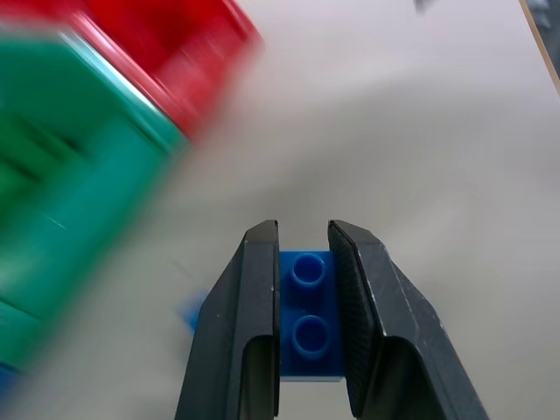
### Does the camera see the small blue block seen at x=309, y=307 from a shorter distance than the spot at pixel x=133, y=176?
yes

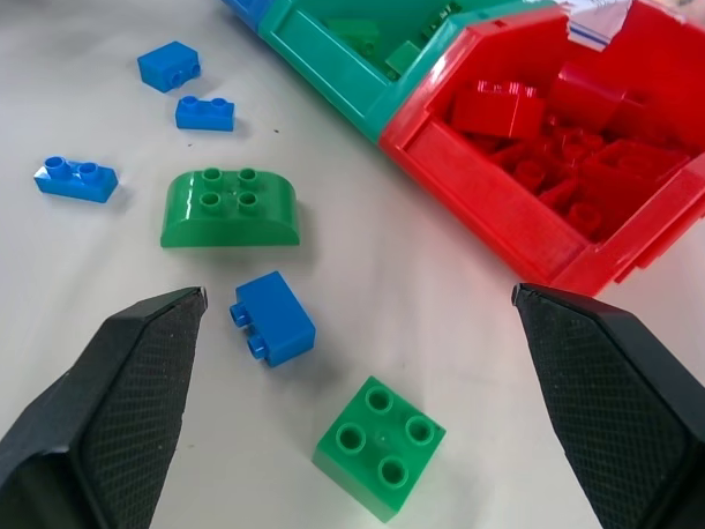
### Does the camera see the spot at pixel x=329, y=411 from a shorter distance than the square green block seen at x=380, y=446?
no

